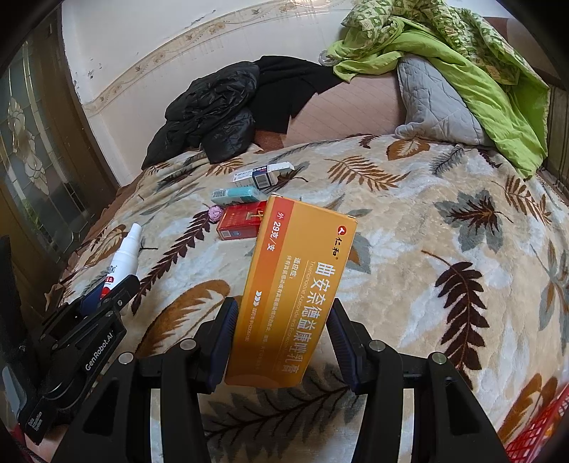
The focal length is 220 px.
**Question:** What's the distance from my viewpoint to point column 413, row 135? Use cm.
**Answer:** That's 43.8 centimeters.

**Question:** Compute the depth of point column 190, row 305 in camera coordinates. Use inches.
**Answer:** It's 9.1 inches away.

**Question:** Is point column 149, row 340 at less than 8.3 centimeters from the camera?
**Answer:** no

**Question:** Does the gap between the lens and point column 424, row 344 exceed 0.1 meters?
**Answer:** yes

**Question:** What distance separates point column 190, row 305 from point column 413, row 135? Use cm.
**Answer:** Roughly 61.0 centimeters in a straight line.

